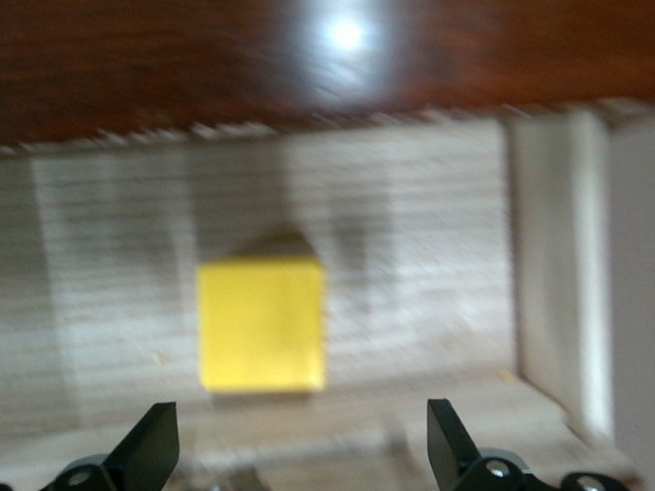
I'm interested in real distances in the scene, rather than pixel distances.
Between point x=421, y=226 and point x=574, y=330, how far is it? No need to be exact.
Close to 3 inches.
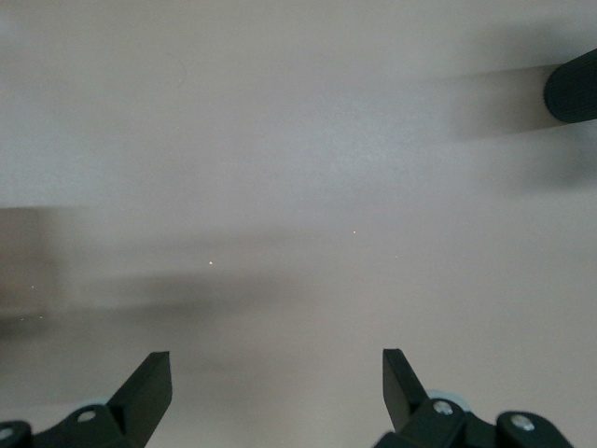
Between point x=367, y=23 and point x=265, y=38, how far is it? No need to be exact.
Close to 6 inches.
